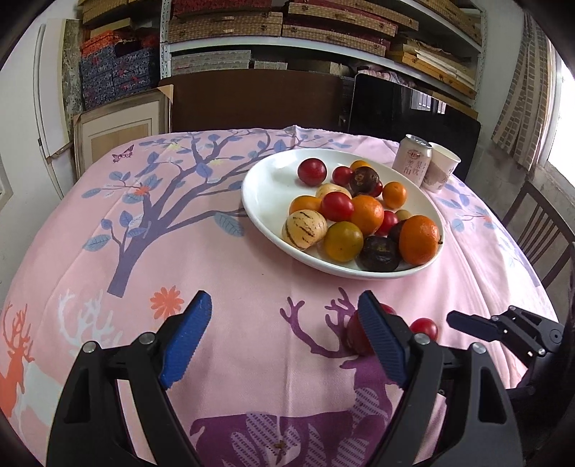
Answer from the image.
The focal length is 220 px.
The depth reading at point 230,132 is 44.2 cm.
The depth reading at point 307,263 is 17.7 cm.
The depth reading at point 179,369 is 6.9 cm.
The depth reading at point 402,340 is 7.0 cm.
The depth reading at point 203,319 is 10.3 cm.
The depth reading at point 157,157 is 35.1 cm.
